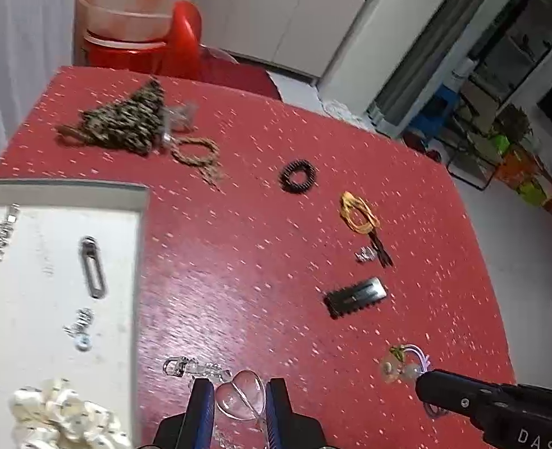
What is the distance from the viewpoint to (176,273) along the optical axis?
0.314 meters

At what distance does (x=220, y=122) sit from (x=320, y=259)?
241mm

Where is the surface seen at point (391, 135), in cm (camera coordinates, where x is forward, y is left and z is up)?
(183.5, -64.2, 51.9)

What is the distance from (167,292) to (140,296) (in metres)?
0.025

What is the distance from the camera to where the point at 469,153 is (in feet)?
7.791

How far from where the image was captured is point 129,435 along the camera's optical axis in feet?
0.685

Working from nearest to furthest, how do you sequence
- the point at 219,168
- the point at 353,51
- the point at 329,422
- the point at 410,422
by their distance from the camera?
the point at 329,422
the point at 410,422
the point at 219,168
the point at 353,51

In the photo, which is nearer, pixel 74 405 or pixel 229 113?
pixel 74 405

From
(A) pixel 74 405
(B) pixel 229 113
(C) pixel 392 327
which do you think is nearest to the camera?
(A) pixel 74 405

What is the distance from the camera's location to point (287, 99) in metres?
1.718

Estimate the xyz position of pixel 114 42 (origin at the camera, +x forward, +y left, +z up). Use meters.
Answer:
(0.971, 0.509, 0.648)

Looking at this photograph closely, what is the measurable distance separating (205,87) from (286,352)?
1.382ft

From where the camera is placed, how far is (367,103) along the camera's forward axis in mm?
1849

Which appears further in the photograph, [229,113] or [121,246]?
[229,113]

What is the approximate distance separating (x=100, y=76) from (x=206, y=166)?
25.6cm

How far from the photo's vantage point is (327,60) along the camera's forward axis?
1764mm

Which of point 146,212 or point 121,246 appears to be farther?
point 146,212

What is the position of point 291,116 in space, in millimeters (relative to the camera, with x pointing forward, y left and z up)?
(559, -28, 180)

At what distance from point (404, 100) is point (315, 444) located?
74.24 inches

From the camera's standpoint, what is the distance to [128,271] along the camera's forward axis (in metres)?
0.294

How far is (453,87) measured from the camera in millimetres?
1745

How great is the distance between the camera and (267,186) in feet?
1.412

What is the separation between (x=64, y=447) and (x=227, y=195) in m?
0.305
